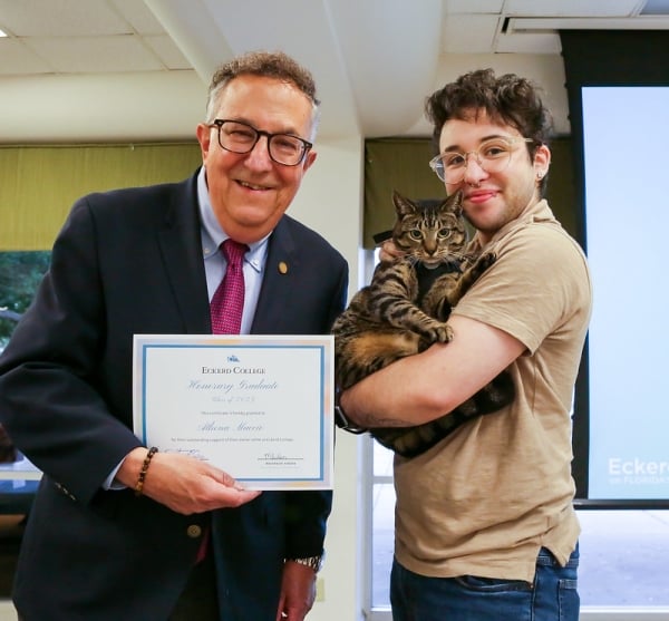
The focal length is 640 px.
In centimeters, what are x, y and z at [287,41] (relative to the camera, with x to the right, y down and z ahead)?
(-19, -109, 260)

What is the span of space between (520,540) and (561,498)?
12 cm

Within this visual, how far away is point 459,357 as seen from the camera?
111cm

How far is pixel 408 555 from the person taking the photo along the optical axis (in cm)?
122

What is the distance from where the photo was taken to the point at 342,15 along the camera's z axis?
2.50 m

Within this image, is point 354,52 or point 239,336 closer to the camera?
point 239,336

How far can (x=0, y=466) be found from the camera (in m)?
3.69

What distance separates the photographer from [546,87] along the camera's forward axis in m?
3.46

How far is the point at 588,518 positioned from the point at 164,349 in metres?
3.85

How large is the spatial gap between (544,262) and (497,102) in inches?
15.0

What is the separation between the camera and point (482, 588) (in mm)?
1116

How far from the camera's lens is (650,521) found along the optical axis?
4.19 m

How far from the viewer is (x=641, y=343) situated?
128 inches

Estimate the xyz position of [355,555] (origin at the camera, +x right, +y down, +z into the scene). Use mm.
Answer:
(111, 1316, 3436)

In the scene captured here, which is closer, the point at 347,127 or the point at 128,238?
the point at 128,238

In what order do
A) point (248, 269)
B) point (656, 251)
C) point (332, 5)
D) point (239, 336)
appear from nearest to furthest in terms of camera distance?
point (239, 336)
point (248, 269)
point (332, 5)
point (656, 251)

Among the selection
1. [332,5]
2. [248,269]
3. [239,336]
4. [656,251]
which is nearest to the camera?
[239,336]

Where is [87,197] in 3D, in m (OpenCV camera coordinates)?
(-0.45, -0.21, 1.17)

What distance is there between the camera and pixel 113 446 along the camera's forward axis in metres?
1.00

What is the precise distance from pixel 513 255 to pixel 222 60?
82.5 inches

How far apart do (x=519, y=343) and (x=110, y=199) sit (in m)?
0.78

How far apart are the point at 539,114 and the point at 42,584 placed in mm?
1306

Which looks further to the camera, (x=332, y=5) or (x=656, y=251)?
(x=656, y=251)
